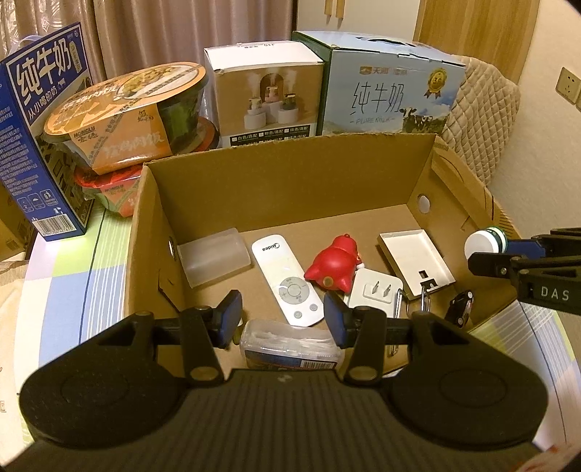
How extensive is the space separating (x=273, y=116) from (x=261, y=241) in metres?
0.154

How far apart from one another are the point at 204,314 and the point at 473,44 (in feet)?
2.469

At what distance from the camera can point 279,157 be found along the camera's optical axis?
10.08 inches

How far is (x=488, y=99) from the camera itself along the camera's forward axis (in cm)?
49.1

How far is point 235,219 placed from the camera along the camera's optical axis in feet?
1.004

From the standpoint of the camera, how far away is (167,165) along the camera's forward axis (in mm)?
227

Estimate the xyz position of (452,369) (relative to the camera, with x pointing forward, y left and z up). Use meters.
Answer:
(0.053, -0.044, -0.036)

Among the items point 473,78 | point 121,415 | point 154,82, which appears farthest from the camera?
point 473,78

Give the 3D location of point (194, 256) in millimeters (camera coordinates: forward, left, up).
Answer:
(278, 96, -29)

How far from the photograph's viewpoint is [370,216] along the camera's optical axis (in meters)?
0.357

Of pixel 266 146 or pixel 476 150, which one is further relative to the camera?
pixel 476 150

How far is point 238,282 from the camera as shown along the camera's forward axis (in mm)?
292

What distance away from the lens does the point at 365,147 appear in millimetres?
270

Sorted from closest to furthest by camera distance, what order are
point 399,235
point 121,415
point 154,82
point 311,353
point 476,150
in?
1. point 121,415
2. point 311,353
3. point 154,82
4. point 399,235
5. point 476,150

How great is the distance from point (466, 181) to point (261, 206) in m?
0.234

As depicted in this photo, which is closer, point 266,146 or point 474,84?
point 266,146

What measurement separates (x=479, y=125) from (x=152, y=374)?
2.622 feet

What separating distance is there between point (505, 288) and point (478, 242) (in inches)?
3.48

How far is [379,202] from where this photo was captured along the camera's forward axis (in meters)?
0.353

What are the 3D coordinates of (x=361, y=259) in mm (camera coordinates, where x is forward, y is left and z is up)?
(317, -94, -36)

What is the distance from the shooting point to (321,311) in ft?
0.857

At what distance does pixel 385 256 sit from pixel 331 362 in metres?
0.159
